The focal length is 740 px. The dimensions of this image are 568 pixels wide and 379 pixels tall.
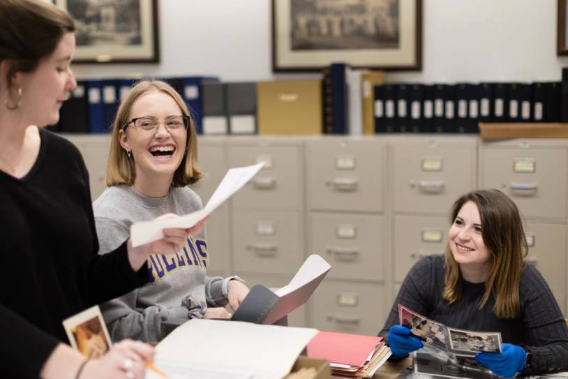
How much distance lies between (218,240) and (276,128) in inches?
28.2

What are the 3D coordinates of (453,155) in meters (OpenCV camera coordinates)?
(0.86, -0.17, 3.73)

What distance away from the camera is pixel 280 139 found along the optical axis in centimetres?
402

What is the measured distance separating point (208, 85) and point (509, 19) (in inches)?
67.5

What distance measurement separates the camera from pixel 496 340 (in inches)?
69.4

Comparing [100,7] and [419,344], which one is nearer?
[419,344]

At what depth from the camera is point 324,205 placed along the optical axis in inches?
157

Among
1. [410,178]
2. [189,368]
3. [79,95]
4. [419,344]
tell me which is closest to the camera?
[189,368]

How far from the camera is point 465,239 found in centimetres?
226

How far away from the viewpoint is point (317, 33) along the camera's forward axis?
173 inches

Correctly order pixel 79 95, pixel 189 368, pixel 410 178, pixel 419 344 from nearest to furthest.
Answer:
1. pixel 189 368
2. pixel 419 344
3. pixel 410 178
4. pixel 79 95

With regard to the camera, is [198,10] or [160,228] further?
[198,10]

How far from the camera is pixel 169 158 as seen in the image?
1984 millimetres

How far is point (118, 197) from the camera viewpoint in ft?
6.41

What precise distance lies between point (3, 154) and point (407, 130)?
2.97 meters

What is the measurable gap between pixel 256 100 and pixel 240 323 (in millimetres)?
2911

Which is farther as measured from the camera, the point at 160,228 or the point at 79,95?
the point at 79,95

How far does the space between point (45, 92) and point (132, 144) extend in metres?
0.71

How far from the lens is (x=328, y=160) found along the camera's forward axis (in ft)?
13.0

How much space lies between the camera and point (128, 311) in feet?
5.83

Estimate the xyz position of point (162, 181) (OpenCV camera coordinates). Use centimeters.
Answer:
(-33, -2, 199)

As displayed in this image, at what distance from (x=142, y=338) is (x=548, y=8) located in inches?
124

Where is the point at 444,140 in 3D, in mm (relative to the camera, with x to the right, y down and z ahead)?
(814, -247, 3742)
